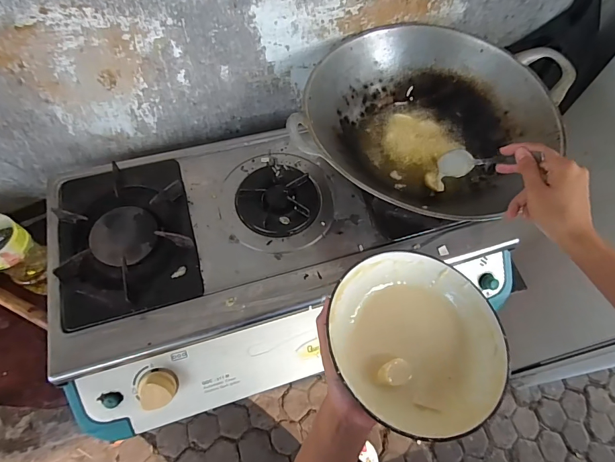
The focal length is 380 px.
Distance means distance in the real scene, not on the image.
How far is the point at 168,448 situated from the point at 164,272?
3.073 ft

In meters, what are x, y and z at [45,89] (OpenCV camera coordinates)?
(-0.401, -0.216, 0.580)

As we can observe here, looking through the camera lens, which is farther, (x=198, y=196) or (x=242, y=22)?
(x=198, y=196)

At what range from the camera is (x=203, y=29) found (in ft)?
1.857

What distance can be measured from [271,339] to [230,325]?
0.081 metres

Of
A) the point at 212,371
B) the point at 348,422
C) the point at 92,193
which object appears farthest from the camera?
the point at 92,193

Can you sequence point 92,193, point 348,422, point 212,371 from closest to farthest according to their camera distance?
point 348,422
point 212,371
point 92,193

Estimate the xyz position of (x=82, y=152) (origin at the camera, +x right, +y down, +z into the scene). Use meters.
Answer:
(-0.416, -0.146, 0.703)

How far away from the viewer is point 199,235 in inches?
23.53

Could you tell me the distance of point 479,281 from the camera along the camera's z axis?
2.133ft

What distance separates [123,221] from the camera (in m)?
0.587

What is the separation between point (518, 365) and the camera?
1.158m

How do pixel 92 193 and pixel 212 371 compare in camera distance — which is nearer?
pixel 212 371

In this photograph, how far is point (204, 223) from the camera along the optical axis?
60.9 cm

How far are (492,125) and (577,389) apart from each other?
1278 millimetres

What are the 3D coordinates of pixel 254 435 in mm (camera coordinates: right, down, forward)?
(-172, 667, 1236)

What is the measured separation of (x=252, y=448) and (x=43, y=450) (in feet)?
2.063

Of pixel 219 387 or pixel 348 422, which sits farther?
pixel 219 387

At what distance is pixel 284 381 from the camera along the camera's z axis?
1.926ft

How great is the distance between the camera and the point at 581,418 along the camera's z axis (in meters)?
1.338

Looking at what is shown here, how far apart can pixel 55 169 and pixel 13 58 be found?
0.238m

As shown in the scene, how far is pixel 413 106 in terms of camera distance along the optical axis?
67.0 centimetres

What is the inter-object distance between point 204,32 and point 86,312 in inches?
17.36
